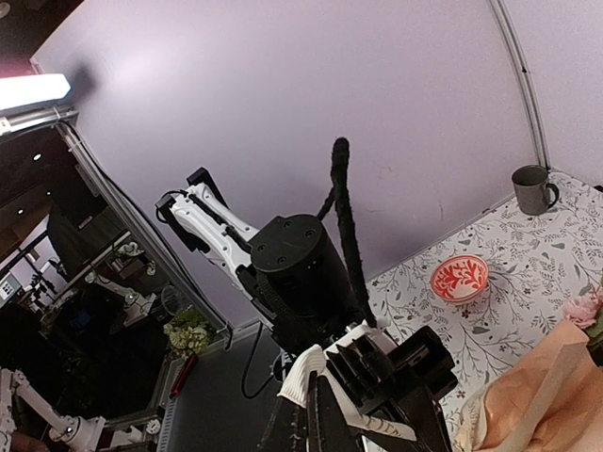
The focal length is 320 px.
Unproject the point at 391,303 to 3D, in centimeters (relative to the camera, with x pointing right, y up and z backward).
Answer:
(19.1, -17.1, -66.3)

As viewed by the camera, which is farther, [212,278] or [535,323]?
[212,278]

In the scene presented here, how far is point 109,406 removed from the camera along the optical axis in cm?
226.6

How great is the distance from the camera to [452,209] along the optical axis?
0.781 m

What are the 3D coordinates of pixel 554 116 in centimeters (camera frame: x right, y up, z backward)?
(62.4, 26.8, -59.7)

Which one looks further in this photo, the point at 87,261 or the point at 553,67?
the point at 87,261

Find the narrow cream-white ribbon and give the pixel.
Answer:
(299, 381)

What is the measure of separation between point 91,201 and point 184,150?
0.368 meters

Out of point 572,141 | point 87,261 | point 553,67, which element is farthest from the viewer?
point 87,261

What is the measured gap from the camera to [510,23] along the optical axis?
55.4cm

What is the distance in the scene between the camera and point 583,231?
19.16 inches

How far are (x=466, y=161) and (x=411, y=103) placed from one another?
214 millimetres

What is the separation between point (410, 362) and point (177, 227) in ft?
1.215

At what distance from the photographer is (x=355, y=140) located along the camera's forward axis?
2.266 ft

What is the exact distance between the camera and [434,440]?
0.144 m

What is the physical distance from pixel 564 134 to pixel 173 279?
106.2cm

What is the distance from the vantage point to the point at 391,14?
572mm

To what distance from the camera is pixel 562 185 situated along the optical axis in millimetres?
612
